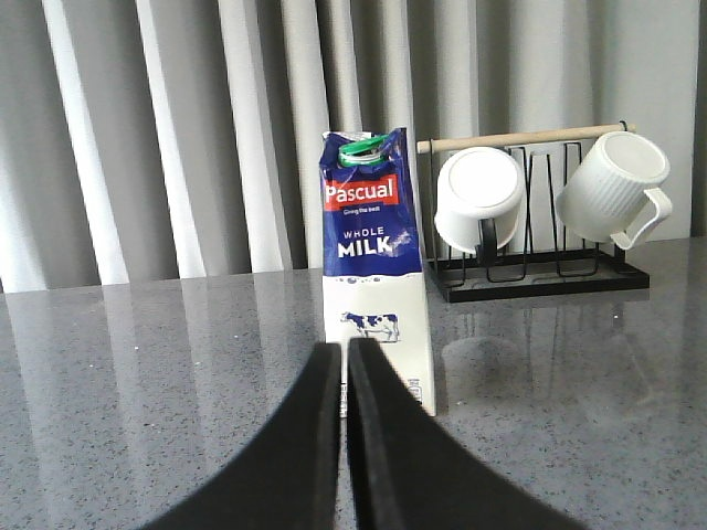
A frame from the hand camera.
How wide should I open the fingers to get around the cup at pixel (620, 176)?
9.8cm

How far is the cup at pixel (620, 176) from me, looking through this camera?
55.1cm

